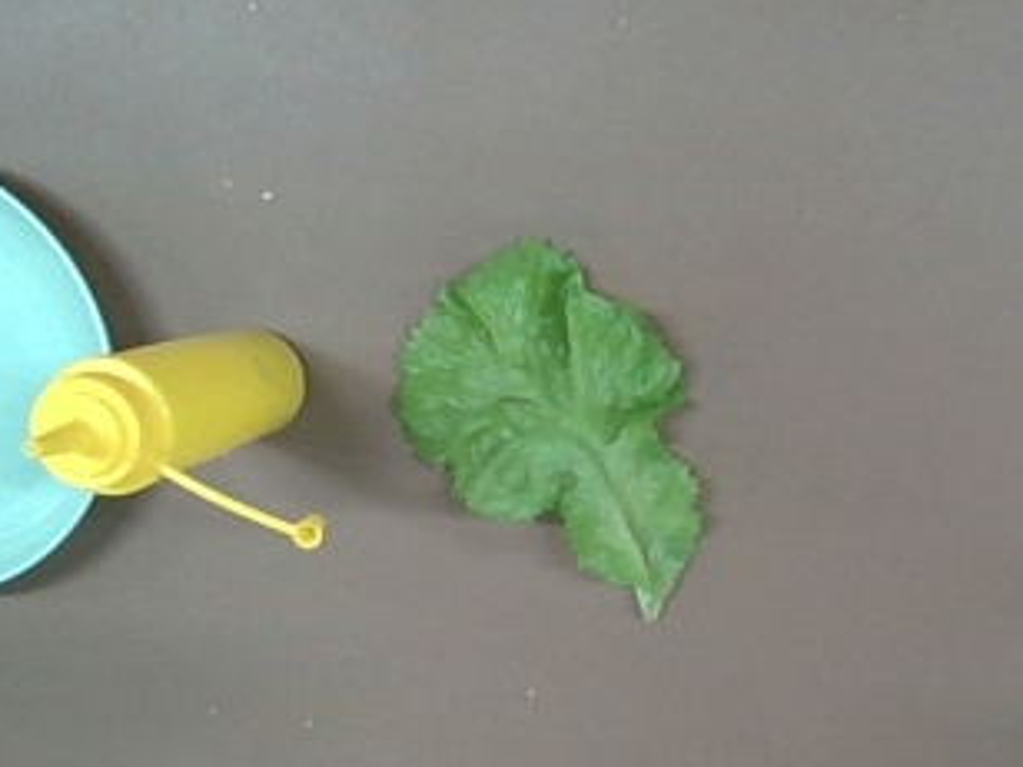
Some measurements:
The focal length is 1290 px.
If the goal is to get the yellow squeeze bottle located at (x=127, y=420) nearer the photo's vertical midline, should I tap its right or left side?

left

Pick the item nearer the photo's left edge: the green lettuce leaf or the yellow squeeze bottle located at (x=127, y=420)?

the yellow squeeze bottle

